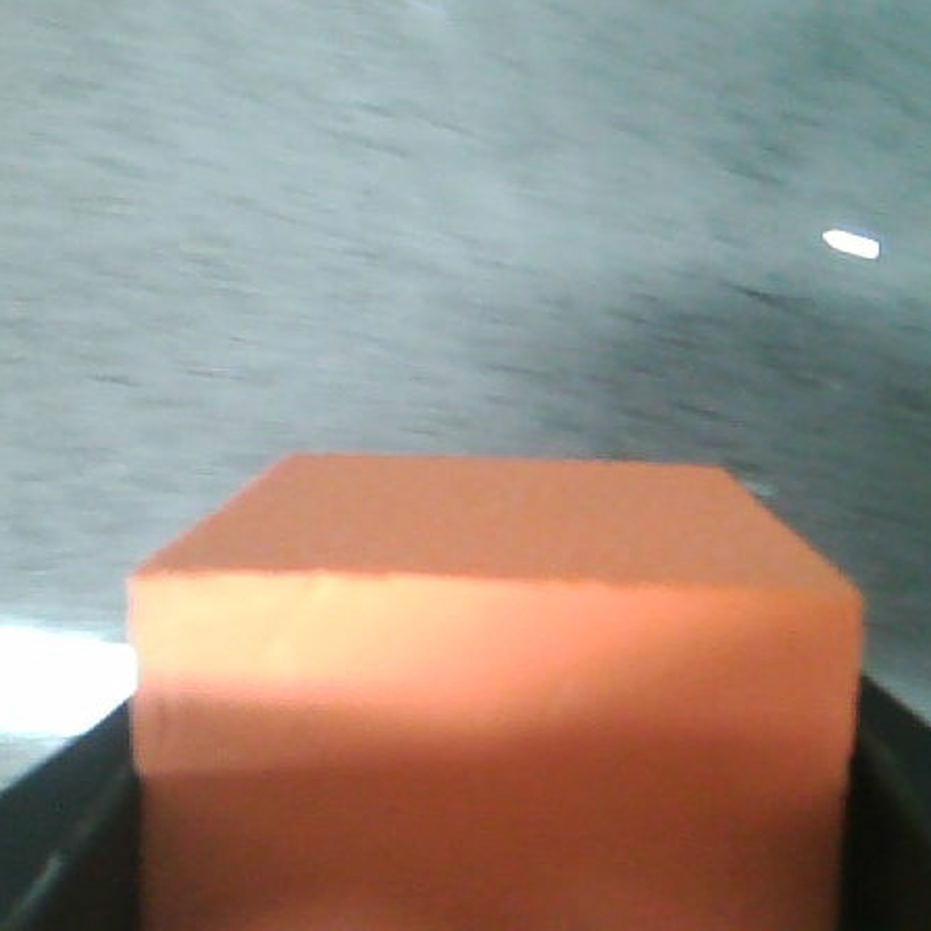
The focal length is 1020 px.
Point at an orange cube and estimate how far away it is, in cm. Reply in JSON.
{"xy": [457, 692], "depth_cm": 7.9}
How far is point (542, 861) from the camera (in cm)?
8.0
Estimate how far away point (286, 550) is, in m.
0.09
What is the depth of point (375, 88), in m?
0.22
